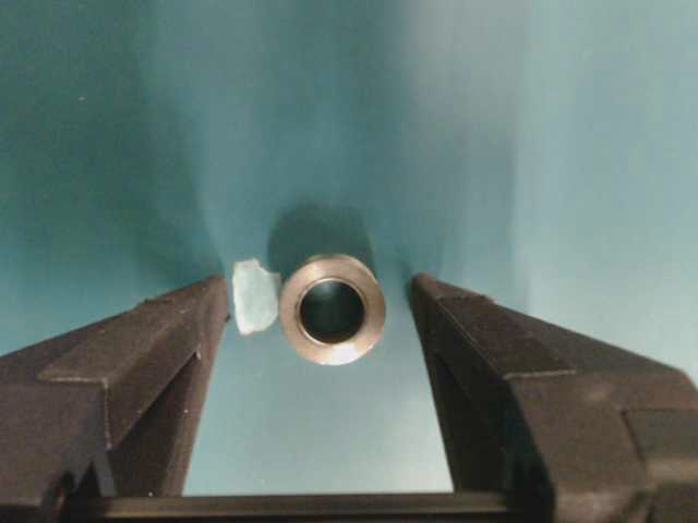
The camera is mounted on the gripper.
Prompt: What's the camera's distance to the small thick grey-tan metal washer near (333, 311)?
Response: I'd say 171 mm.

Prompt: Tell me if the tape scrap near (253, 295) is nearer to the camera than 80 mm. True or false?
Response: False

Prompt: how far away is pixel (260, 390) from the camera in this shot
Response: Roughly 174 mm.

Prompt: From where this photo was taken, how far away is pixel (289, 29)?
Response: The depth is 158 mm.

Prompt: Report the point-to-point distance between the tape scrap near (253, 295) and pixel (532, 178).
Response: Approximately 73 mm.

